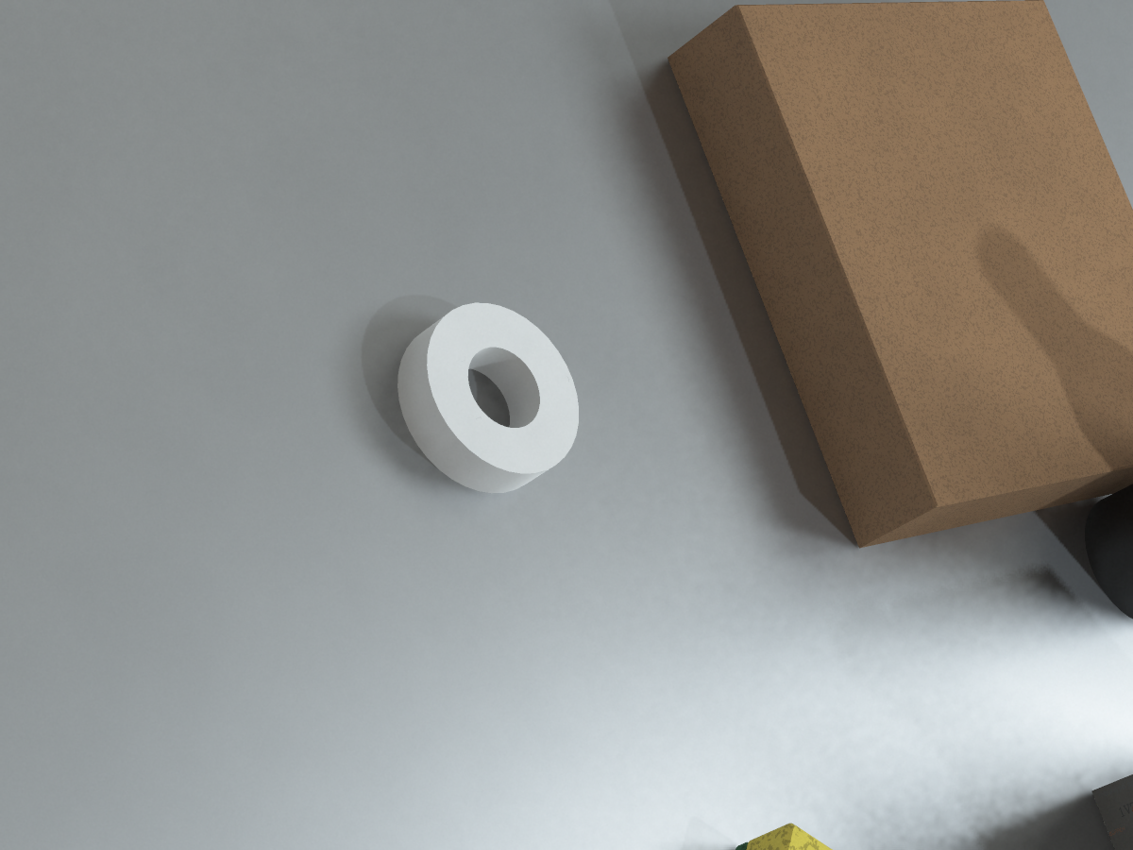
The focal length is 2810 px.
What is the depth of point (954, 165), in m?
1.190
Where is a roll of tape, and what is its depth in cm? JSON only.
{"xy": [457, 414], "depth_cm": 100.0}
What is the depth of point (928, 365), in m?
1.127
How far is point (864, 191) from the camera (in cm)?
114.6
